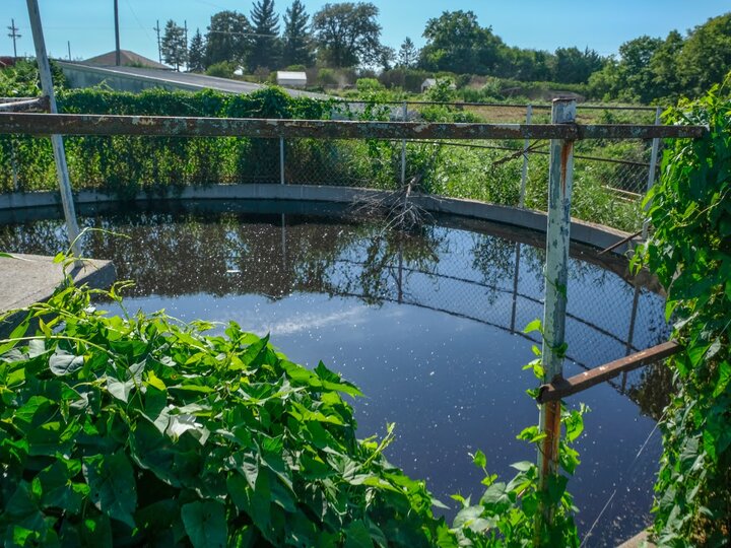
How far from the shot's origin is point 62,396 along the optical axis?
95 cm

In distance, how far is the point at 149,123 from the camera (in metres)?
1.23

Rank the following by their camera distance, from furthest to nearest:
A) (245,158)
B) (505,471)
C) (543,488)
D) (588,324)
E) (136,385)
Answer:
1. (245,158)
2. (588,324)
3. (505,471)
4. (543,488)
5. (136,385)

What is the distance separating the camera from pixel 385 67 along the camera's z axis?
233 ft

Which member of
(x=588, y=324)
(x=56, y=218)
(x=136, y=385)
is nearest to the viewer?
(x=136, y=385)

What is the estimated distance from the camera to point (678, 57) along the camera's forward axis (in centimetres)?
3016

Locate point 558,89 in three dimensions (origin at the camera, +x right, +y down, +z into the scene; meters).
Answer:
(17.48, -16.65, 56.25)

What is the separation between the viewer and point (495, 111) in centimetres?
3822

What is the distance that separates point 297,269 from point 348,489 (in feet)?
19.3

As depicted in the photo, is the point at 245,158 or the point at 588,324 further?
the point at 245,158

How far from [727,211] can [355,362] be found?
3214 mm

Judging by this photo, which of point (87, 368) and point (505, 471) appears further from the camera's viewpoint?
point (505, 471)

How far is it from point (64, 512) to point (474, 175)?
1000cm

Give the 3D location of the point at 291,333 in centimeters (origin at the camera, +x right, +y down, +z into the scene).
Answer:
(-61, 49, 517)

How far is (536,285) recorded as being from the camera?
262 inches

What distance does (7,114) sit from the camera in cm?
115

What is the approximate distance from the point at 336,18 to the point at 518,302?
73.8 m

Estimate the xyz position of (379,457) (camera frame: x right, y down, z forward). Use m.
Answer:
(0.03, 0.42, 1.43)

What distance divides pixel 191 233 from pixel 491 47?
68.6 metres

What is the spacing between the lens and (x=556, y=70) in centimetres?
6562

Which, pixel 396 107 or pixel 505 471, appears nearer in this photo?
pixel 505 471

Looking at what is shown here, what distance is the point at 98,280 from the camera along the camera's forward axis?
3.28 metres

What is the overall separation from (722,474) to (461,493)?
151 cm
